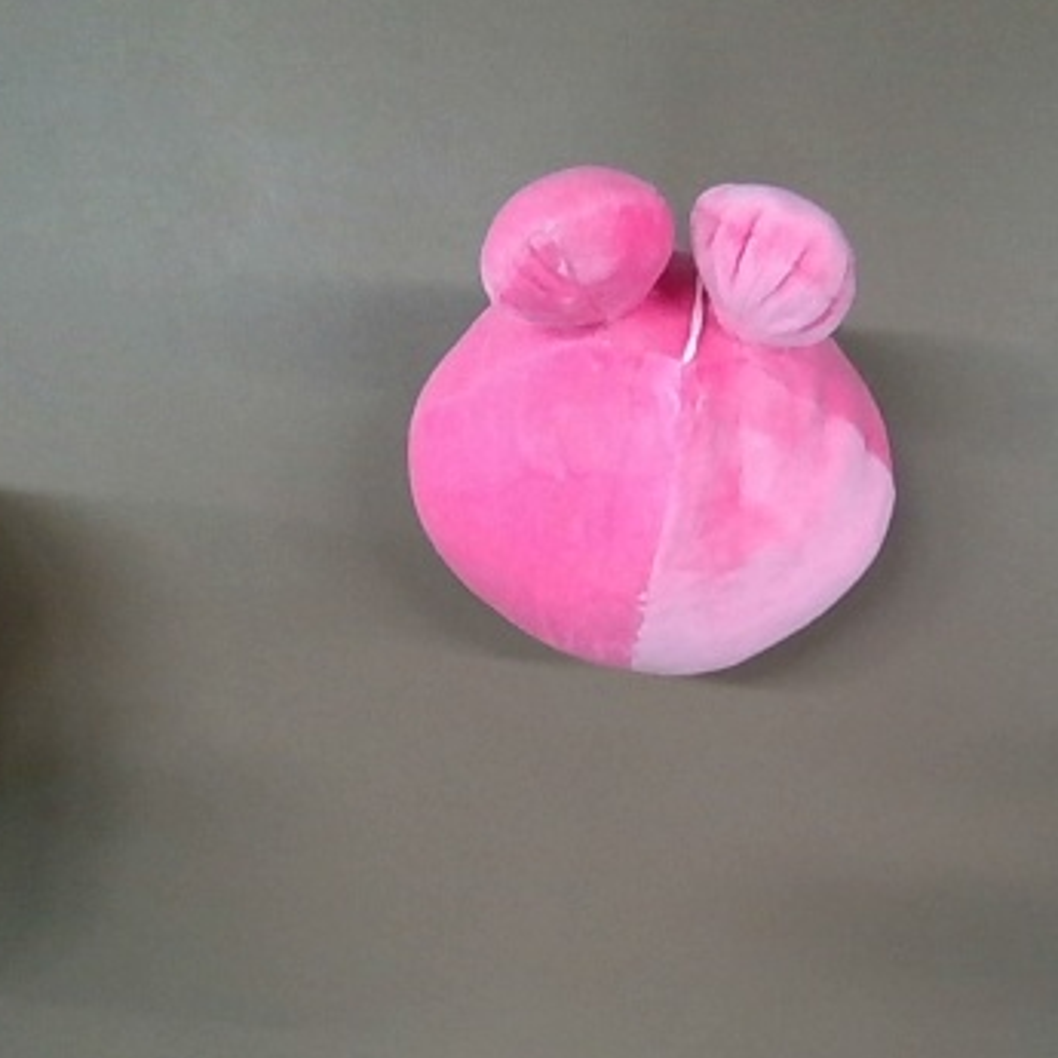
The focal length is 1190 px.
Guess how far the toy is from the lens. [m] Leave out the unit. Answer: 0.390
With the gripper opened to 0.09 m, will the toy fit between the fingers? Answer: No.
